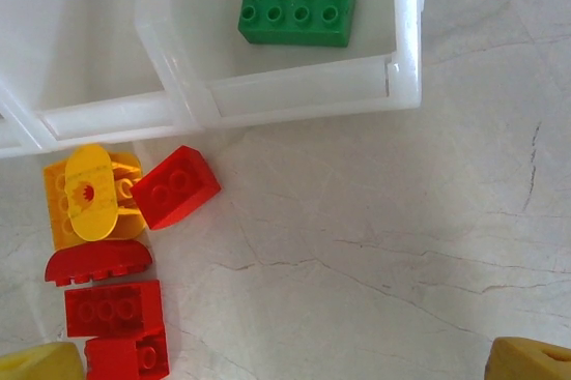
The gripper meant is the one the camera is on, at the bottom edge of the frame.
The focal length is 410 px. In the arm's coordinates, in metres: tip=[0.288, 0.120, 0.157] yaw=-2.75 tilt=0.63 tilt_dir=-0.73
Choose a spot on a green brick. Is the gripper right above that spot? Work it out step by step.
Green brick: at (304, 10)
Where the gripper would land: (360, 296)
Error right in the picture ≈ -0.023 m
Error up in the picture ≈ 0.160 m
Picture right, in the arm's axes = (cos(yaw), sin(yaw)) = (cos(-2.75), sin(-2.75)) = (-0.924, -0.382)
Picture up, in the arm's axes = (-sin(yaw), cos(yaw)) = (0.382, -0.924)
Move = error right * picture right + error up * picture up = -0.023 * (-0.924, -0.382) + 0.160 * (0.382, -0.924) = (0.082, -0.139) m
New position = tip + move = (0.288, 0.120) + (0.082, -0.139) = (0.370, -0.019) m
Length of the move = sqrt(0.082^2 + (-0.139)^2) = 0.161 m
Lined up (within 0.02 m)? 0.161 >= 0.02, so no
